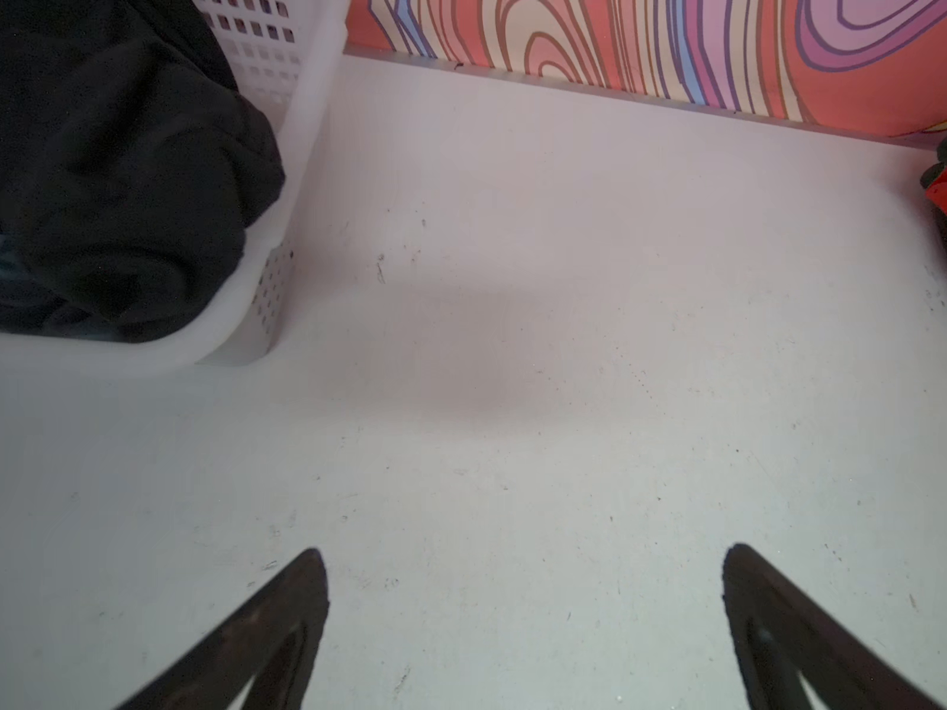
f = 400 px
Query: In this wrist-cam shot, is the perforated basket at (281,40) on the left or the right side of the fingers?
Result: left
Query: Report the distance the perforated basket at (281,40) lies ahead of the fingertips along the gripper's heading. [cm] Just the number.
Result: 26.0
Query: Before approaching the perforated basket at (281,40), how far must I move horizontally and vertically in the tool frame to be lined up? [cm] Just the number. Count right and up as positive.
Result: [-15.2, 14.1]
